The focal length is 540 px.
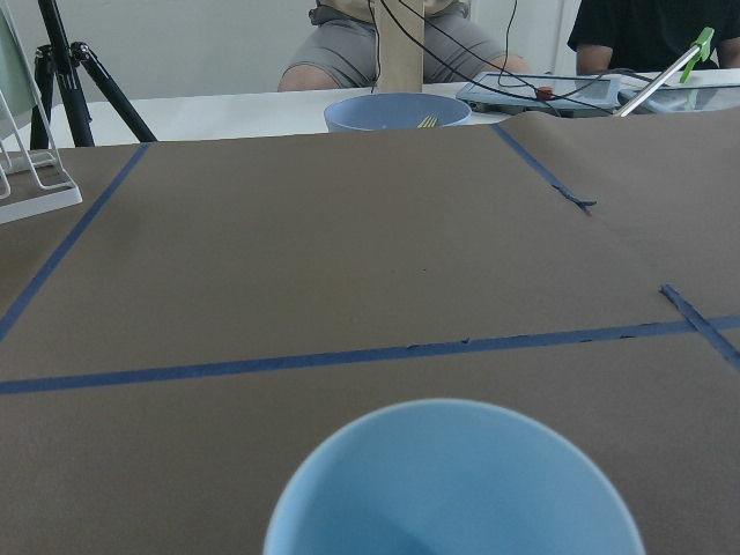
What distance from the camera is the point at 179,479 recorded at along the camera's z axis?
0.227m

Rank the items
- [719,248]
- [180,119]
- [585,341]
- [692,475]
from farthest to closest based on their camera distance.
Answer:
[180,119] > [719,248] > [585,341] > [692,475]

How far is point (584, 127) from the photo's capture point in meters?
0.615

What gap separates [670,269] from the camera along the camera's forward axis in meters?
0.356

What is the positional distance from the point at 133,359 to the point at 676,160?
512 millimetres

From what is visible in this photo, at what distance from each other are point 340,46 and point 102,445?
4.333 ft

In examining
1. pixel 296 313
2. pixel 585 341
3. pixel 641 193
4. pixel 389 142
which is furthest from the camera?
pixel 389 142

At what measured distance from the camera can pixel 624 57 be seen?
5.037 feet

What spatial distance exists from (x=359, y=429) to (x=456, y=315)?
151 mm

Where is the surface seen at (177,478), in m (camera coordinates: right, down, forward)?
(-0.082, 0.084, 0.227)

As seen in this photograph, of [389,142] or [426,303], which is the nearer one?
[426,303]

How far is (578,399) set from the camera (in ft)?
0.851

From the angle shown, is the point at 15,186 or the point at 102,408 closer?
the point at 102,408

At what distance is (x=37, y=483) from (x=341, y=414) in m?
0.133

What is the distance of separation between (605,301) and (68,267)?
1.178 feet

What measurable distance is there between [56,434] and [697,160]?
0.571m

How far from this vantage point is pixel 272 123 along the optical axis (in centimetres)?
102.4

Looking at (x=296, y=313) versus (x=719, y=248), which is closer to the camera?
(x=296, y=313)

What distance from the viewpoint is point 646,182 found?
1.571 ft

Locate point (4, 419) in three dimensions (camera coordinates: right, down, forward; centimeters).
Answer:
(-17.7, 6.7, 25.8)

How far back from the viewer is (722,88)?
41.28 inches

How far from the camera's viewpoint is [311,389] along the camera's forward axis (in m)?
0.271

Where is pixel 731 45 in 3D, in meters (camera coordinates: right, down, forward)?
(1.028, -0.670, 1.520)
